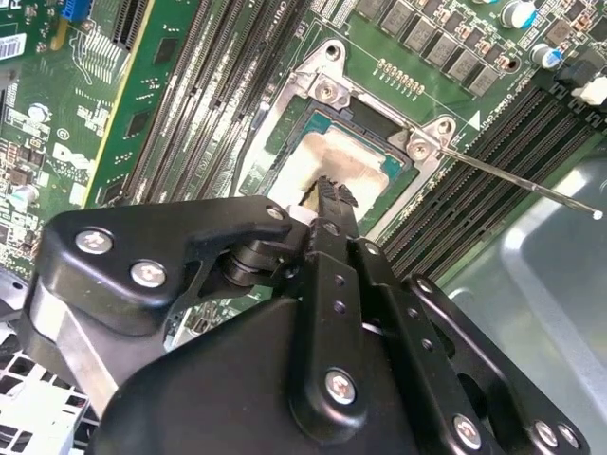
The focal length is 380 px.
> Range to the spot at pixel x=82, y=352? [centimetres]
6.3 centimetres.
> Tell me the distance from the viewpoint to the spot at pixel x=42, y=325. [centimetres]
7.1 centimetres.
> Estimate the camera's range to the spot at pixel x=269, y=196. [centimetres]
17.0 centimetres.
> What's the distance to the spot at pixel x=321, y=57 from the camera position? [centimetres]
14.1 centimetres.
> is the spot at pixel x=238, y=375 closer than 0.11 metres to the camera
Yes.
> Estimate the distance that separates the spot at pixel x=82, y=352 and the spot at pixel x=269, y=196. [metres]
0.114 metres.
